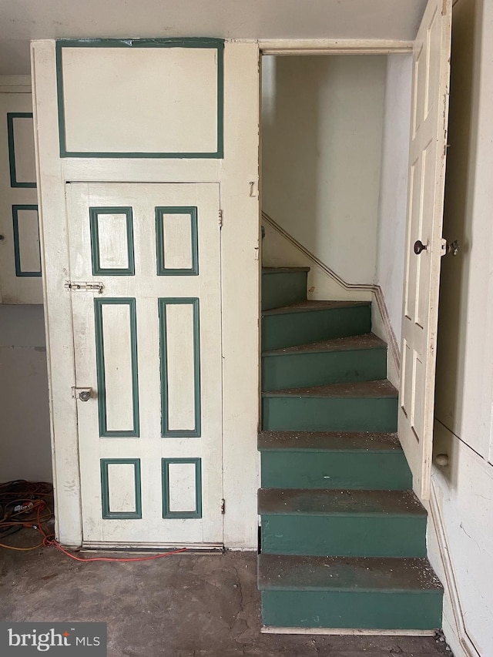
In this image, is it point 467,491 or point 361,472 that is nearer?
point 467,491

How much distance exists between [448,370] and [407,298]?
389 mm

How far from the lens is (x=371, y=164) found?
3064 mm

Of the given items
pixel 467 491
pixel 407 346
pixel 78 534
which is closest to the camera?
pixel 467 491

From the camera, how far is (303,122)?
309 centimetres

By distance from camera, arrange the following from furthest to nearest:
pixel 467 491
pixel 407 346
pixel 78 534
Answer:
pixel 78 534
pixel 407 346
pixel 467 491

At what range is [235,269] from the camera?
2305 mm

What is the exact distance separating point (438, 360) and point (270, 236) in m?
1.60

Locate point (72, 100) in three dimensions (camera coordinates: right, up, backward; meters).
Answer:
(-0.84, 1.10, -2.21)

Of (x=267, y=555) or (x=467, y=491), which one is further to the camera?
(x=267, y=555)

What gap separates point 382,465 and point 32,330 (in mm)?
2282

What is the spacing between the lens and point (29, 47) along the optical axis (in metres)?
2.23

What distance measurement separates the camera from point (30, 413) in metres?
3.04

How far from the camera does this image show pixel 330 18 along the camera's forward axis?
2.01 meters

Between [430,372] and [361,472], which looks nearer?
[430,372]

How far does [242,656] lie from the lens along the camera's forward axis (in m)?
1.78

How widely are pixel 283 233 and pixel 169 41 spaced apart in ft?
4.53

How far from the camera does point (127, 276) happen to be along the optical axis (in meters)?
2.31

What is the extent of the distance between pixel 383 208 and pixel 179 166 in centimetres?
139

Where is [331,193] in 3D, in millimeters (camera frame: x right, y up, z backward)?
(579, 917, -3109)

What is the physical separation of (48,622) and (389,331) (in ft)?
7.17

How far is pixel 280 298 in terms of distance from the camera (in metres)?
2.93

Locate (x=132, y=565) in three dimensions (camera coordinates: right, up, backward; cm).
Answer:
(-58, -120, -231)
